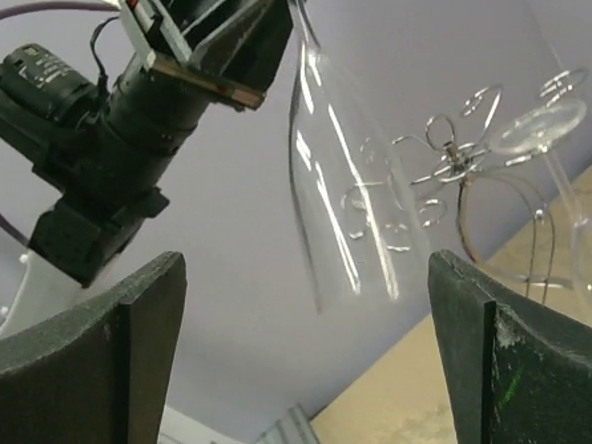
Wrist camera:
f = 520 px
Input: Is the distance from the camera to pixel <87, 60> smaller than the distance from the camera to pixel <570, 396>? Yes or no?
Output: No.
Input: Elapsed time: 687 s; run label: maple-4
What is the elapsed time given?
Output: 687 s
Input: Farther one, pixel <448, 213> or pixel <202, 434>?
Output: Pixel <448, 213>.
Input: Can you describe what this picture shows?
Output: A tilted wrist-camera view shows a black robot arm with a clear glass upside down at its end, near a curly metal rack on a light brown surface.
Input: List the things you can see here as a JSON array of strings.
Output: ["black robot arm", "clear glasses", "curly metal rack", "light brown surface", "grey wall", "black gripper fingers"]
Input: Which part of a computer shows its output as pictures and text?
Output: The monitor
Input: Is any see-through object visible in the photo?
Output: Yes, there is a see-through object in view.
Input: The rack at <462, 165> — depth, in centimeters?
Output: 44.9 centimetres.
